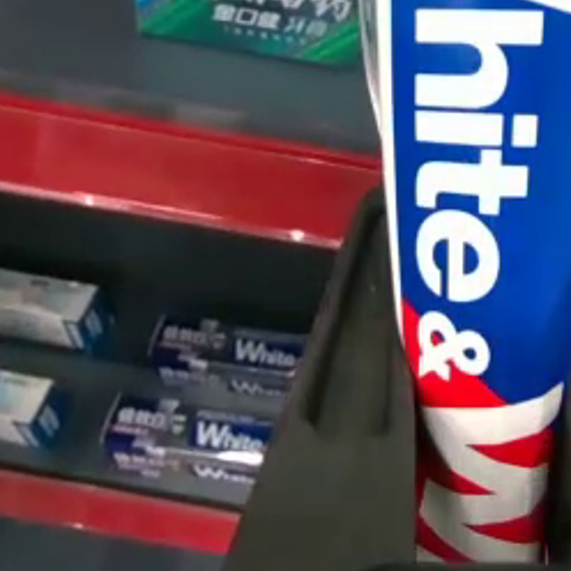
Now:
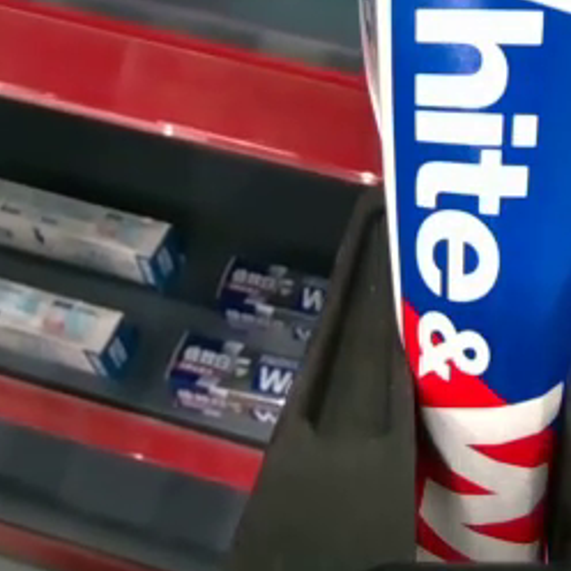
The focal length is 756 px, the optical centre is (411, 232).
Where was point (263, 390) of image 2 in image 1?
[201, 445]
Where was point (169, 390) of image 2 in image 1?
[104, 454]
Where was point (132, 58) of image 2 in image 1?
[46, 134]
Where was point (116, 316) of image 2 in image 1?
[45, 384]
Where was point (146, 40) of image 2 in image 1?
[60, 116]
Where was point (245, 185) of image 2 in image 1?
[171, 241]
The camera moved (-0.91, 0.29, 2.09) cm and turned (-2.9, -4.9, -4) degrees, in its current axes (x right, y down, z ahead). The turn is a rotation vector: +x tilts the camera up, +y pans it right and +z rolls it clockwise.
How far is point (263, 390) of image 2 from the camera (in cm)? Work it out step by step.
In image 1: (201, 445)
Lens distortion: small
Corrected for the turn = (201, 445) rotated by (2.9, 4.9, 4) degrees = (259, 388)
Shift in x = 259 - 263 = -4 px, too small to triangulate
Depth ≈ 69.0 cm
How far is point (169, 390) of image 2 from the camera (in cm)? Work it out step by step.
In image 1: (104, 454)
Lens distortion: small
Corrected for the turn = (104, 454) rotated by (2.9, 4.9, 4) degrees = (168, 388)
Shift in y = 388 - 390 = -2 px, too small to triangulate
Depth ≈ 72.5 cm
